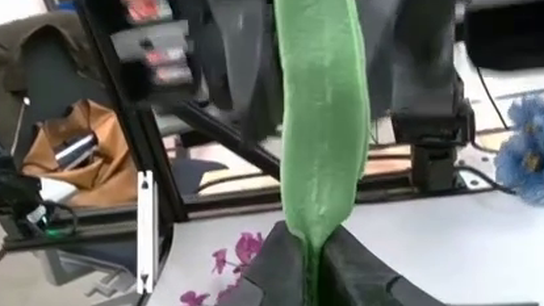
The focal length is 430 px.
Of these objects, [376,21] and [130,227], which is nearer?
[376,21]

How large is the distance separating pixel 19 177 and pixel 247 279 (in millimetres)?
684

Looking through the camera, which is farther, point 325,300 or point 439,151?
point 439,151

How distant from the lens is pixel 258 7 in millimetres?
133

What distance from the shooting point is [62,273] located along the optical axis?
1.23 meters

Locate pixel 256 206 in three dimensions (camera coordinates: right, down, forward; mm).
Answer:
(-22, 79, 616)

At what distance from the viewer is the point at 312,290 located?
0.09m

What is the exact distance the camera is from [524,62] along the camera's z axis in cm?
14.2

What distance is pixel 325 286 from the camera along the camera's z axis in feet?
0.28

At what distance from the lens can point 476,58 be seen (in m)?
0.14

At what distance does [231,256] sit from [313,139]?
460mm

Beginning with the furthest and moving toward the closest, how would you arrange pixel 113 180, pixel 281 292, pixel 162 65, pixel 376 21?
pixel 113 180
pixel 162 65
pixel 376 21
pixel 281 292

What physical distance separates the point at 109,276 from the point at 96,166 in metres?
0.33

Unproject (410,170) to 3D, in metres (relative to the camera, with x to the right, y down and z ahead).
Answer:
(0.190, 0.024, 0.582)

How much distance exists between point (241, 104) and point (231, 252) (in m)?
0.42

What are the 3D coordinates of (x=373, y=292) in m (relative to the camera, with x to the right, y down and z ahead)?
(0.016, 0.022, 0.068)

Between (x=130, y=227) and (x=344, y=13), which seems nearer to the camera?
(x=344, y=13)

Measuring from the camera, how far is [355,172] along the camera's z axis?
0.10 m

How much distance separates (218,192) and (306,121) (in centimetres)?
58.6

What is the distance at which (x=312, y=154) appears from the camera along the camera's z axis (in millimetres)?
95

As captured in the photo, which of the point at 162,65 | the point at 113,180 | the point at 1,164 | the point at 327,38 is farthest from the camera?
the point at 113,180

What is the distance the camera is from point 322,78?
0.09 meters

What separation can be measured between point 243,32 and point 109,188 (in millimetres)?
1243
